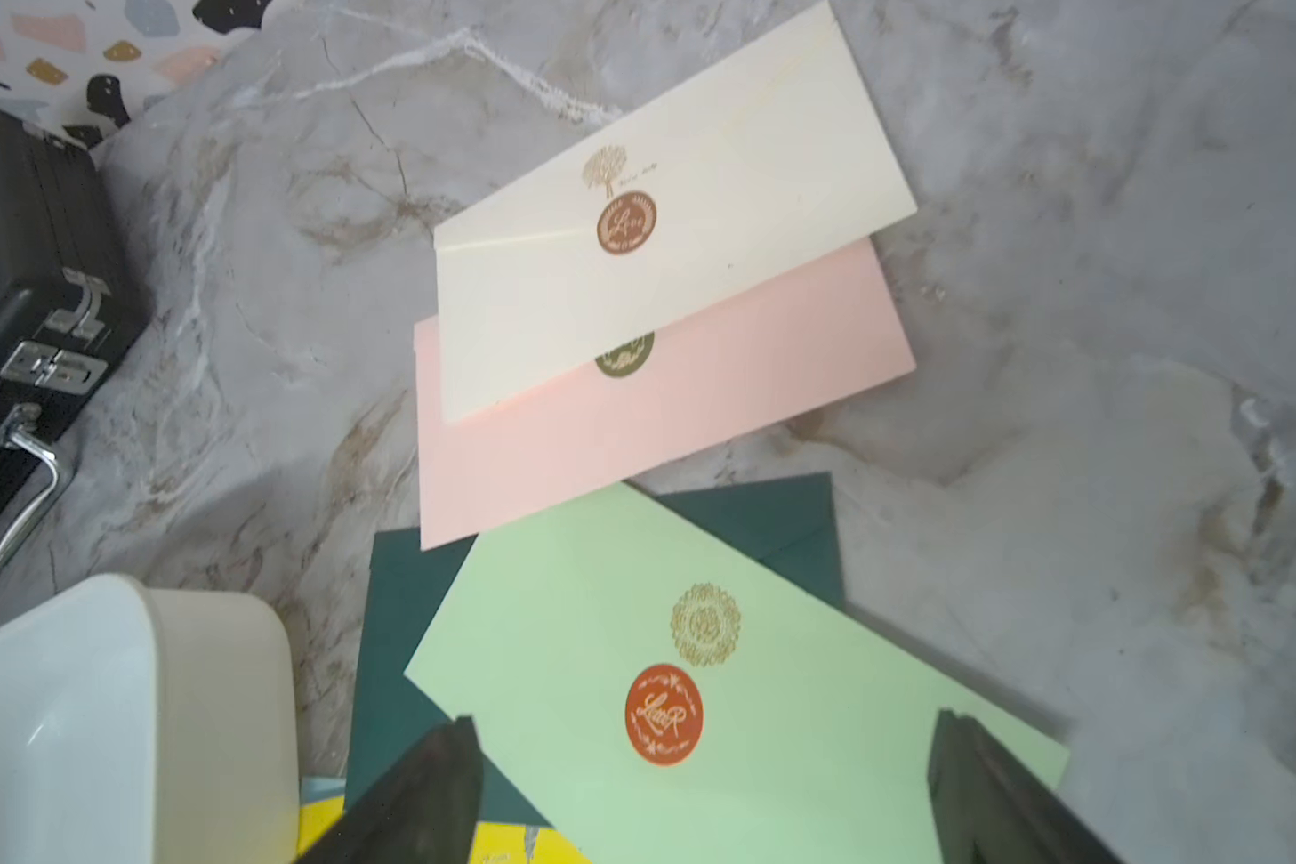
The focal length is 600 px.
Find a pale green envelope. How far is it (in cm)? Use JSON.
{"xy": [774, 840], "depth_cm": 19.5}
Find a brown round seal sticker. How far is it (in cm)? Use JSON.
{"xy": [661, 706], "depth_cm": 21.7}
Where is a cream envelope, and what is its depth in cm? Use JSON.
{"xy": [750, 173], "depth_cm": 25.0}
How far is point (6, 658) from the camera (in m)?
0.281
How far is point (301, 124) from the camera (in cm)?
38.4
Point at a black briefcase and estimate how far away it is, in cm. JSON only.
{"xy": [3, 302], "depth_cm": 34.2}
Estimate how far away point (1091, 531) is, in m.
0.182
